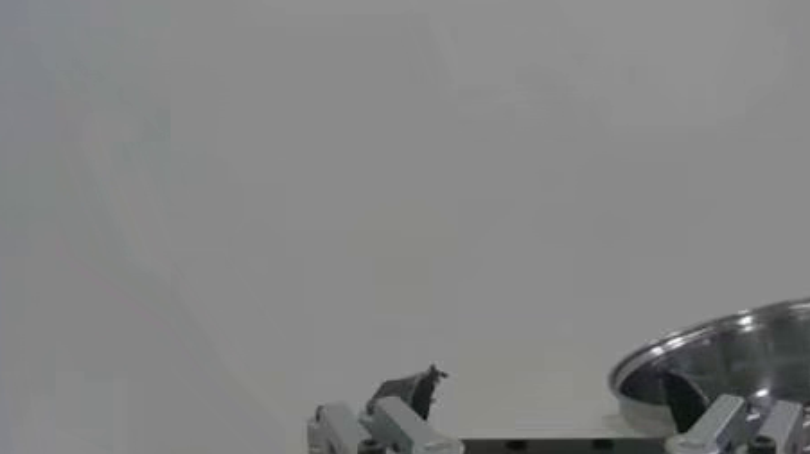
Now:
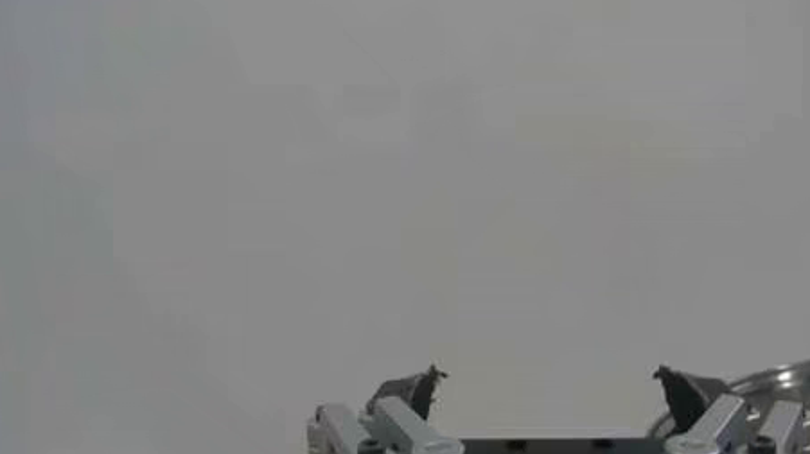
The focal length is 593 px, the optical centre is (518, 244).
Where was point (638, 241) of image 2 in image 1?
[607, 194]
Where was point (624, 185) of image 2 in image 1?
[593, 139]
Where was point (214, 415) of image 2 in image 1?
[184, 371]
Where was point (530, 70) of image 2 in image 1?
[499, 22]
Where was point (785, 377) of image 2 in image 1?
[746, 321]
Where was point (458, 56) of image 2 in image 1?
[427, 6]
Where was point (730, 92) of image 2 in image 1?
[698, 46]
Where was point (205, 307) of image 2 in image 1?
[172, 263]
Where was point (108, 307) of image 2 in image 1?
[71, 264]
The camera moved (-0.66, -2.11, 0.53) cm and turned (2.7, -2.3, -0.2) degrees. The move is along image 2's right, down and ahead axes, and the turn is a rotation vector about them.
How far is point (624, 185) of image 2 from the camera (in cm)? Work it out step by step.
Match in image 1: (593, 139)
Lens distortion: small
Corrected for the turn = (593, 139) rotated by (-2.7, 2.3, 0.2) degrees = (617, 167)
Shift in y = 167 - 185 = -18 px
Pixels from centre = 167 - 244 = -77 px
Depth = (focal length * move down - pixels from centre * move ahead) / shift = (593 * (-2.11) - (-77) * 0.53) / (-18) = (-1251.23 - (-40.81)) / (-18) = -1210.42 / (-18) = 67.2 cm
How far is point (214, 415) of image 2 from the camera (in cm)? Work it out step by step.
Match in image 1: (184, 371)
Lens distortion: small
Corrected for the turn = (184, 371) rotated by (-2.7, 2.3, 0.2) degrees = (211, 396)
Shift in y = 396 - 415 = -19 px
Pixels from centre = 396 - 244 = 152 px
Depth = (focal length * move down - pixels from centre * move ahead) / shift = (593 * (-2.11) - 152 * 0.53) / (-19) = (-1251.23 - 80.56) / (-19) = -1331.79 / (-19) = 70.1 cm
